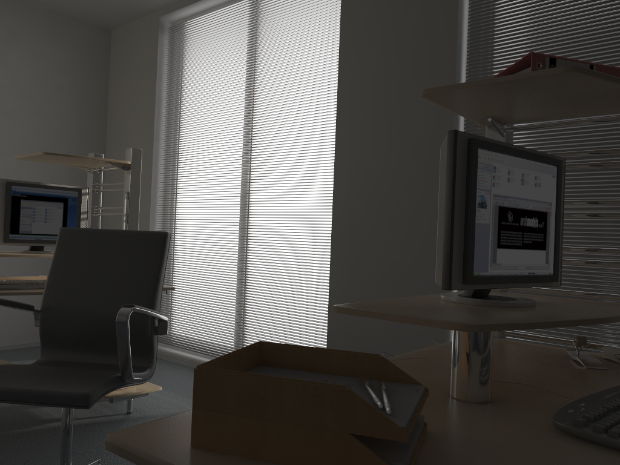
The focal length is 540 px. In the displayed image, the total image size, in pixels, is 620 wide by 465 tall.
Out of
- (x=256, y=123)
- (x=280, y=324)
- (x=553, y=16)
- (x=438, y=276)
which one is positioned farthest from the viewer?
(x=256, y=123)

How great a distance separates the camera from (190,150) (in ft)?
14.7

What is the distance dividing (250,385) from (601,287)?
2.22m

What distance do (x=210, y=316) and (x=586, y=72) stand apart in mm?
3417

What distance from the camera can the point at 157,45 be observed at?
471cm

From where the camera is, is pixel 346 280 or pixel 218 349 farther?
pixel 218 349

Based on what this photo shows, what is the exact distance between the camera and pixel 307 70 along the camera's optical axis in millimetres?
3810

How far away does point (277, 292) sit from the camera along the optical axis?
3747 millimetres

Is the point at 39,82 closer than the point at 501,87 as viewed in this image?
No

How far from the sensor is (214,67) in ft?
14.1

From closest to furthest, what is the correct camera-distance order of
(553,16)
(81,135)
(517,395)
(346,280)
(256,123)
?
(517,395)
(553,16)
(346,280)
(256,123)
(81,135)

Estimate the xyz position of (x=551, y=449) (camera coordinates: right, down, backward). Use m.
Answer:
(0.37, 0.33, -0.82)

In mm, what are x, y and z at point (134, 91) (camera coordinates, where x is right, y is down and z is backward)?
(-1610, -1294, -4916)

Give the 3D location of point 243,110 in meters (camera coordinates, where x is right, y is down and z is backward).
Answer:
(-0.53, -0.96, -4.23)

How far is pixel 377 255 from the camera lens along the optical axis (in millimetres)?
3158

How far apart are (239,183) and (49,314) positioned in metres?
2.22

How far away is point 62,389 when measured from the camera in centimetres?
168

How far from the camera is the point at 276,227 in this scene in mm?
3949

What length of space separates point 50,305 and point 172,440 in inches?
64.6

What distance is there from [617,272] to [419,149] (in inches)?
45.7

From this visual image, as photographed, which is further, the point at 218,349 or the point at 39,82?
the point at 39,82

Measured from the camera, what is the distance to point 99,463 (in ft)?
7.35

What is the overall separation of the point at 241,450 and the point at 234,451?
0.4 inches
